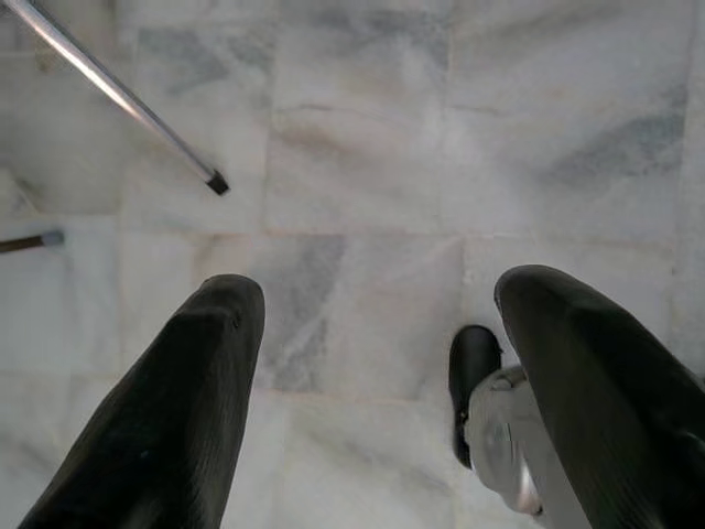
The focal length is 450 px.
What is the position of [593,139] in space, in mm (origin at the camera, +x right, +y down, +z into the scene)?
(334, -176, 625)

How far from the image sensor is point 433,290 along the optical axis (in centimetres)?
65.8

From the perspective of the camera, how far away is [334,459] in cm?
67.6

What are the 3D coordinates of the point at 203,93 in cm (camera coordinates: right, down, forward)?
(-25.8, -28.9, 74.8)

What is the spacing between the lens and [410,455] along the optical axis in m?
0.654

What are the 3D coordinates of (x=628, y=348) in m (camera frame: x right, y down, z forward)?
(0.040, 0.013, 0.066)

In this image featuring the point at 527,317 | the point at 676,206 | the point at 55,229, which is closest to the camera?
the point at 527,317

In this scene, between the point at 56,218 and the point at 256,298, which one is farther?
the point at 56,218

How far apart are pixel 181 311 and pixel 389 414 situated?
24.76 inches

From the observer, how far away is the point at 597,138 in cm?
62.4

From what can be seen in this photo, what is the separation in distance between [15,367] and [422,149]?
0.837 meters

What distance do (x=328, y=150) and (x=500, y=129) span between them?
0.259 metres

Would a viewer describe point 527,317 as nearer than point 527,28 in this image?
Yes

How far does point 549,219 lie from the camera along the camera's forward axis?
630 millimetres

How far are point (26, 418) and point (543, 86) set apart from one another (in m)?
1.050

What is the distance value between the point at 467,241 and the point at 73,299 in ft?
2.289

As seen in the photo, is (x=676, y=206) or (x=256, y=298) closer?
(x=256, y=298)

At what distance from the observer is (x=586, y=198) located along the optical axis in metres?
0.623

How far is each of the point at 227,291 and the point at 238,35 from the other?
778 millimetres

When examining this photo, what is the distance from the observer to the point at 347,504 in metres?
0.669

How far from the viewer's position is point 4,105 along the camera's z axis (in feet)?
2.892

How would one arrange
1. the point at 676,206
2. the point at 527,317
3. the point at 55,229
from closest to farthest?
the point at 527,317, the point at 676,206, the point at 55,229

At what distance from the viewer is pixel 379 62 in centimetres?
68.5
